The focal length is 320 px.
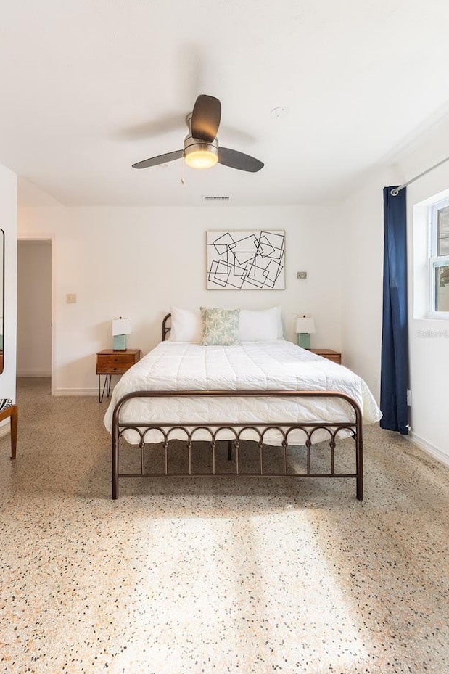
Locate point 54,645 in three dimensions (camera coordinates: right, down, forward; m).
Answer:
(-0.57, 1.03, 1.10)

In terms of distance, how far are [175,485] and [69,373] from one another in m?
2.88

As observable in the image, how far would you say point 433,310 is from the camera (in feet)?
8.92

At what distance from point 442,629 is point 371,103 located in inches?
106

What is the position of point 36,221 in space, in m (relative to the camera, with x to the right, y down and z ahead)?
(-2.46, -1.51, 4.23)

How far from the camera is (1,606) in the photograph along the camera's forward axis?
1.24 meters

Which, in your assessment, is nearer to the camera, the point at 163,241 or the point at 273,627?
the point at 273,627

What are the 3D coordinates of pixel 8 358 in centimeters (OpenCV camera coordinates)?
(-206, 21, 309)

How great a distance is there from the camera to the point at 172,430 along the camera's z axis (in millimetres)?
1943

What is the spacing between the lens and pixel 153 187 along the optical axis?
3511 millimetres

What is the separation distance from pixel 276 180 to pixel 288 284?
1.37 m

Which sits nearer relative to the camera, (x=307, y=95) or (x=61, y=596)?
(x=61, y=596)

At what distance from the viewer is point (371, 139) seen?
252cm

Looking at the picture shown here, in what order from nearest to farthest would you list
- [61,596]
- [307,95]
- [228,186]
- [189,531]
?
[61,596] < [189,531] < [307,95] < [228,186]

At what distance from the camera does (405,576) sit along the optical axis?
1.38 metres

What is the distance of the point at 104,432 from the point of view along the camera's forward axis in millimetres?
3043

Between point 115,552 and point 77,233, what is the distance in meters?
3.89

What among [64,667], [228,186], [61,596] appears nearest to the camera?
[64,667]

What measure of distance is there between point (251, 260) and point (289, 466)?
2.72m

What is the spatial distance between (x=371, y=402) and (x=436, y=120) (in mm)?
2008

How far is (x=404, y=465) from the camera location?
2.38m

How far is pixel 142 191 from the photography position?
3651 mm

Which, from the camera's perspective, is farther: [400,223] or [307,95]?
[400,223]
